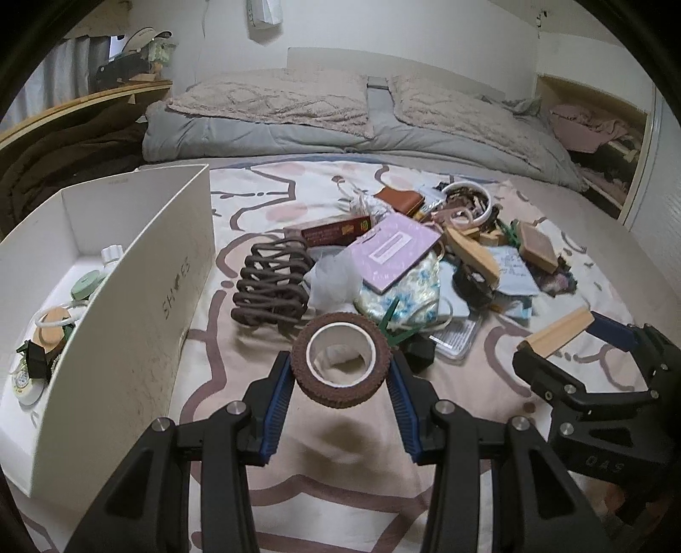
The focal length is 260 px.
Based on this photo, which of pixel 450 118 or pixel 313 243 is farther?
pixel 450 118

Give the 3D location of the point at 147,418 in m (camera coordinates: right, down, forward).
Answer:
(-0.121, 0.081, 0.120)

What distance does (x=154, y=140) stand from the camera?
55.8 cm

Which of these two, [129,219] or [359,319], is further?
[129,219]

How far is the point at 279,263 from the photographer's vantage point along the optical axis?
0.223 meters

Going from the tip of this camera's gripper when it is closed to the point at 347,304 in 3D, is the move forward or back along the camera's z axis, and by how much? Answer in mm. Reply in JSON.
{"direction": "forward", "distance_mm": 73}

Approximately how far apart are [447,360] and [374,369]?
0.412 feet

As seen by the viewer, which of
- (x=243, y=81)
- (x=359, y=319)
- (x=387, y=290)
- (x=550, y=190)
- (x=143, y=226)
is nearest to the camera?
(x=359, y=319)

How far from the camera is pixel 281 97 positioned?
0.663 metres

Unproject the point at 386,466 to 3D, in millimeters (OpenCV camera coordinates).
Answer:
(30, 110, 136)

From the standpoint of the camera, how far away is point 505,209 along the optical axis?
48.2 cm

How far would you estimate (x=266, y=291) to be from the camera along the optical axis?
20.0cm

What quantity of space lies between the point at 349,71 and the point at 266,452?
1240 mm

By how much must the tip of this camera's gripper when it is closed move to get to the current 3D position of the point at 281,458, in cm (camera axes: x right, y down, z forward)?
(-3.6, 7.0, 0.8)

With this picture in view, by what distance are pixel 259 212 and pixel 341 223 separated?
0.540ft

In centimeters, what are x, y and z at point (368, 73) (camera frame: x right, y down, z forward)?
(13.7, -97.1, 85.7)

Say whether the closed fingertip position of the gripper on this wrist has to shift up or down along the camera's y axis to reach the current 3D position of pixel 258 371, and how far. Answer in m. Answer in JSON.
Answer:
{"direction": "down", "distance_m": 0.026}

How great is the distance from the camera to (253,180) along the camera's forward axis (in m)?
0.443

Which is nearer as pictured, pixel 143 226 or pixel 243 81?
pixel 143 226

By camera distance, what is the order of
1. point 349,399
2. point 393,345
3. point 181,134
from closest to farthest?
point 349,399
point 393,345
point 181,134

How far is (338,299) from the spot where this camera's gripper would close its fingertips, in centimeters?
7.4

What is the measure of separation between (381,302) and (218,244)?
221 mm

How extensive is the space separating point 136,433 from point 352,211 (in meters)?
0.345

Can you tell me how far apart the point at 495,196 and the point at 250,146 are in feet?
2.241

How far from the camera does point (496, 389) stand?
0.575 ft

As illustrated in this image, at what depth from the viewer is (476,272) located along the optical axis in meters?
0.248

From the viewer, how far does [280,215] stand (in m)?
0.369
